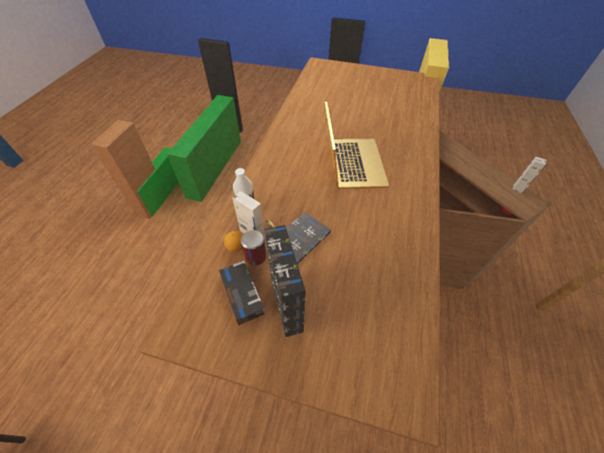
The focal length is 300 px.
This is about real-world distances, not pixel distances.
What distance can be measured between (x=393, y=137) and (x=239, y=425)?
1.591 m

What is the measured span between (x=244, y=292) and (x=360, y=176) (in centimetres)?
69.4

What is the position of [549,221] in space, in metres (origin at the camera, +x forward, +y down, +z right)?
(2.302, -0.039, 1.871)

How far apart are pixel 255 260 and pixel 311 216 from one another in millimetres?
286

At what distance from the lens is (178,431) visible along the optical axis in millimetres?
1463

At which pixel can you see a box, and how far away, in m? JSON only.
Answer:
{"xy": [248, 213], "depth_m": 0.984}

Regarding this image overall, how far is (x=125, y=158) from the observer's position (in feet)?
6.222

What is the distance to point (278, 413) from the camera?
1.514 m

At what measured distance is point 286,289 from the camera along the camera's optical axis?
0.683m

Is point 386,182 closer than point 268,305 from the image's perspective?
No

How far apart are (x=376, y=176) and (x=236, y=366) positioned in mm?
902

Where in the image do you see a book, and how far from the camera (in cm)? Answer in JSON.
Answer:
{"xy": [306, 235], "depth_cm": 110.3}

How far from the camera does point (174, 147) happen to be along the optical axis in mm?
2085

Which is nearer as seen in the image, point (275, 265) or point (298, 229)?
point (275, 265)

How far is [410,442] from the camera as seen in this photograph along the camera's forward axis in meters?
1.450

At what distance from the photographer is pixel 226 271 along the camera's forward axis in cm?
97.7

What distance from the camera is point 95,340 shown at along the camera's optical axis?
1720 mm

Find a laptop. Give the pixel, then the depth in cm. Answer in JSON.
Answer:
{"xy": [356, 162], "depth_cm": 135.1}

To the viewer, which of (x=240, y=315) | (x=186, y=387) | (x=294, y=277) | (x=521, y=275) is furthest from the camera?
(x=521, y=275)

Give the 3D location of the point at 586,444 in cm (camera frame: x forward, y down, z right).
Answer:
(145.4, 103.8, 135.8)
